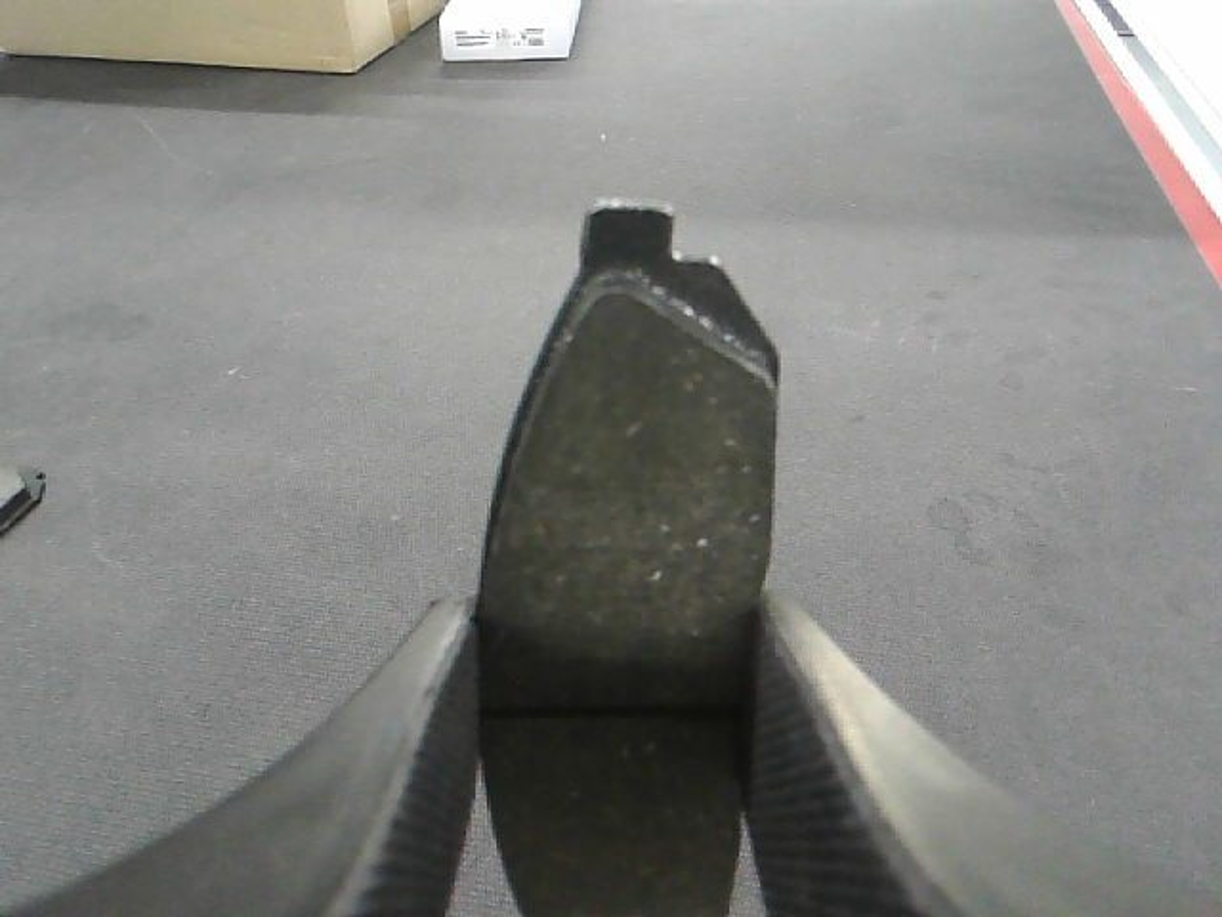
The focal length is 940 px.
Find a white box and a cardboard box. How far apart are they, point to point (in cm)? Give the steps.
White box: at (482, 29), depth ≈ 101.9 cm
Cardboard box: at (333, 37), depth ≈ 99.5 cm
Difference across the image ≈ 15.4 cm
Depth difference = 101.9 - 99.5 = 2.4 cm
Total distance = √(difference across the image² + depth difference²) = √(15.4² + 2.4²) = 15.6 cm
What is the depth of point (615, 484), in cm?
11.7
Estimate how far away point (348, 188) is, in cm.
78.9
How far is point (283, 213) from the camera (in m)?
0.757
